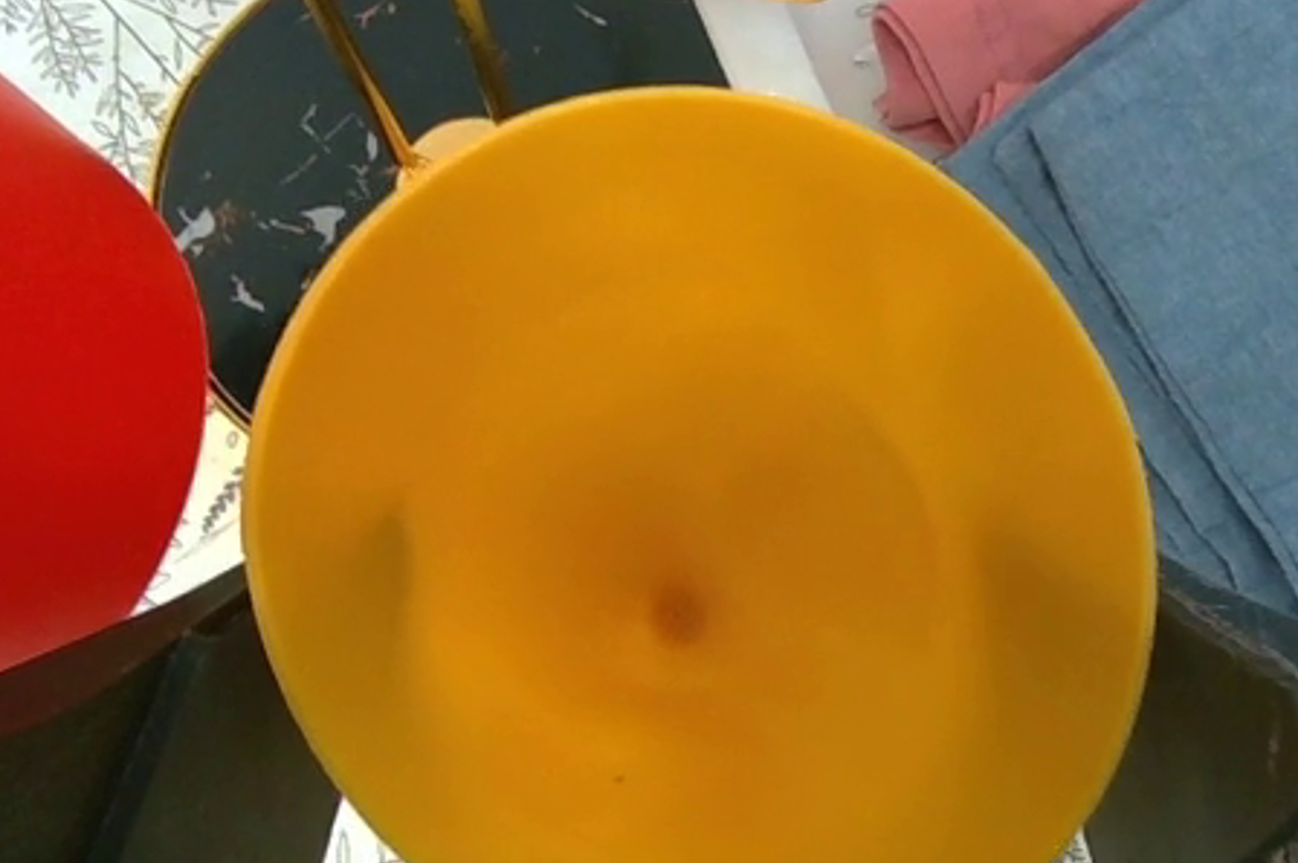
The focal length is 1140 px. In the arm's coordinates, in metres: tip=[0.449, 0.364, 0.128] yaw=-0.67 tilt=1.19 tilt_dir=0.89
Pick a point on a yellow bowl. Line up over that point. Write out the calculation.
Yellow bowl: at (699, 554)
Where the gripper would land: (709, 528)
Offset right in the picture ≈ -0.002 m
Offset up in the picture ≈ -0.007 m
Picture right, in the arm's axes = (cos(yaw), sin(yaw)) = (cos(-0.67), sin(-0.67)) = (0.784, -0.621)
Picture up, in the arm's axes = (-sin(yaw), cos(yaw)) = (0.621, 0.784)
Move = offset right * picture right + offset up * picture up = -0.002 * (0.784, -0.621) + (-0.007) * (0.621, 0.784) = (-0.006, -0.004) m
Goal = tip + move = (0.449, 0.364) + (-0.006, -0.004) = (0.443, 0.360) m
Distance to move = sqrt((-0.006)^2 + (-0.004)^2) = 0.007 m
Lined up before the move (within 0.02 m)? 0.007 < 0.02, so yes
